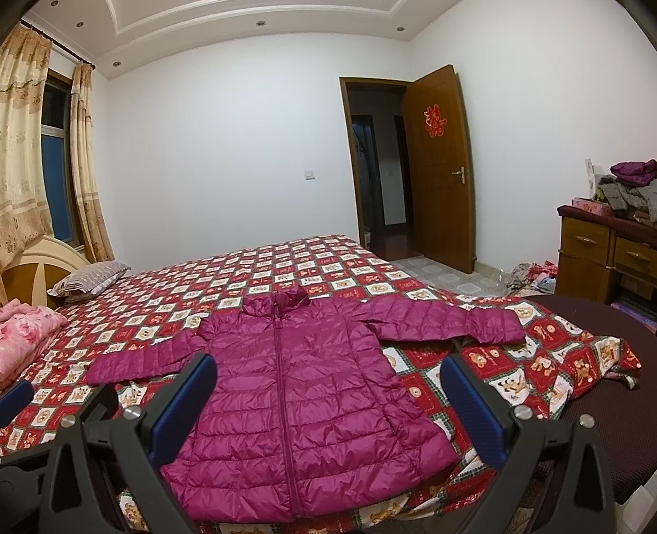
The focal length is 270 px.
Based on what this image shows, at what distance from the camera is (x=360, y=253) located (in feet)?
3.878

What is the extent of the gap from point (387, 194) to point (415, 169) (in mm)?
1411

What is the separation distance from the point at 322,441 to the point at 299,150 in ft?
7.913

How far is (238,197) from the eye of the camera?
2263mm

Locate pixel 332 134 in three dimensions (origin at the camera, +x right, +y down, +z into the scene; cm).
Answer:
(4.3, -126.2, 235.1)

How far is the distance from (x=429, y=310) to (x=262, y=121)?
228.2 cm

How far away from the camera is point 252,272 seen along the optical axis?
3.709ft

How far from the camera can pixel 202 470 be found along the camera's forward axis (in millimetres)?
260

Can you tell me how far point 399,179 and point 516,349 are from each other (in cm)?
411.3

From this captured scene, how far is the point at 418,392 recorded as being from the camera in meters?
0.380

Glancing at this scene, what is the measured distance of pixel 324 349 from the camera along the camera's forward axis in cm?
51.2

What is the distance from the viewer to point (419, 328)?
1.665 feet

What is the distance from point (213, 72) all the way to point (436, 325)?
106.41 inches

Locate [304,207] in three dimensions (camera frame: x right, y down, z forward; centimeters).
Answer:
(-21.9, -55.3, 246.6)

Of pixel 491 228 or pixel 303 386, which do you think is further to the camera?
pixel 491 228

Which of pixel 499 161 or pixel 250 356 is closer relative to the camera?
pixel 250 356

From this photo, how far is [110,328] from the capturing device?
69.8cm

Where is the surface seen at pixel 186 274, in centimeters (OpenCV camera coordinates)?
(-73.1, 3.3, 125.5)

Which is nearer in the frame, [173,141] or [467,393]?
[467,393]

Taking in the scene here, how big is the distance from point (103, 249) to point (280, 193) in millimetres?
1656

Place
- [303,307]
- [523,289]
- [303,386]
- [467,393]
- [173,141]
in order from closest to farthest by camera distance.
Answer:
[467,393], [303,386], [303,307], [523,289], [173,141]

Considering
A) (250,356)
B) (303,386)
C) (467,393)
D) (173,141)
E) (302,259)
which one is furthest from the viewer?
(173,141)

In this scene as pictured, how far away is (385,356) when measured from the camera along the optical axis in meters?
0.459
